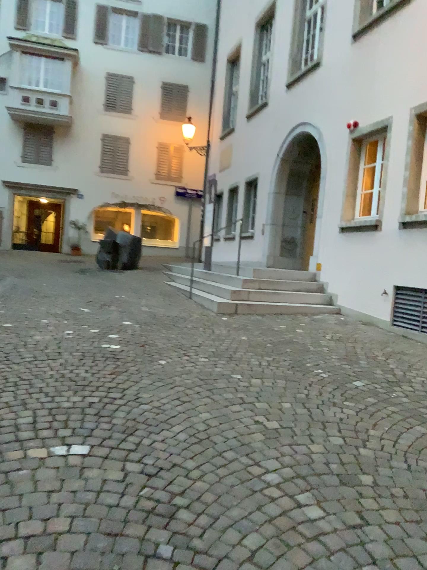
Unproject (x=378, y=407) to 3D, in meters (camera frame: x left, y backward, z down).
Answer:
(-1.26, -3.57, 0.98)

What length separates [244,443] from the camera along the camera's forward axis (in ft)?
9.36

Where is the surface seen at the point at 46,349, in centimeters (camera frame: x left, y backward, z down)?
(153, -433, 65)

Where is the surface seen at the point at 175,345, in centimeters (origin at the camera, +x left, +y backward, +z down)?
(38, -487, 69)

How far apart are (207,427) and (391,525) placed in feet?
4.04

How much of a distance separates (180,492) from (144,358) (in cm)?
214

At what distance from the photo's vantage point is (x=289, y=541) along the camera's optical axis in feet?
6.59

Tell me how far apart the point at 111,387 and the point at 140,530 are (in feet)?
5.51

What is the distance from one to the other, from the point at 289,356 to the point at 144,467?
2557 mm

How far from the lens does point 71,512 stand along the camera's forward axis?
205cm

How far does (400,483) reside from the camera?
2.51 m

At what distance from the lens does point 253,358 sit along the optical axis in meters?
4.61

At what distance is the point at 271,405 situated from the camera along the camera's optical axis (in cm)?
346

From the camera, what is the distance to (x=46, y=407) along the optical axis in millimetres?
3096

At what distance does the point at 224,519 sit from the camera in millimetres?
2113

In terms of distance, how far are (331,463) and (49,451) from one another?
157cm

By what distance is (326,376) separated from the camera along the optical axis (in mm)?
4211
